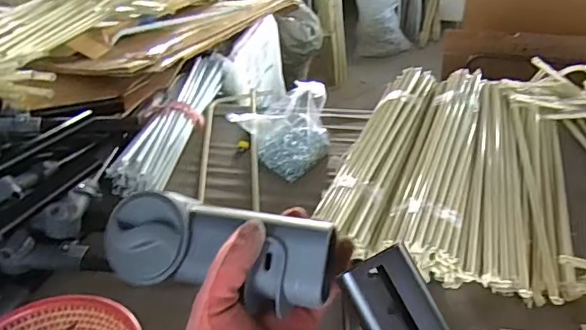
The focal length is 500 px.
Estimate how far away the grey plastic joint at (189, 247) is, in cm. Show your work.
Opposite edges: (105, 232), (335, 276)
Real span ≈ 16.7 cm
Span in pixels = √((335 − 105)² + (276 − 232)²) = 234 px
Depth = focal length × real span / span in pixels = 500 × 16.7 / 234 = 35.7 cm
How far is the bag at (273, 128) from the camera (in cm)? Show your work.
Opposite edges: (239, 126), (325, 85)
Real span ≈ 24.2 cm
Span in pixels = √((325 − 239)² + (126 − 85)²) = 95 px
Depth = focal length × real span / span in pixels = 500 × 24.2 / 95 = 127.4 cm
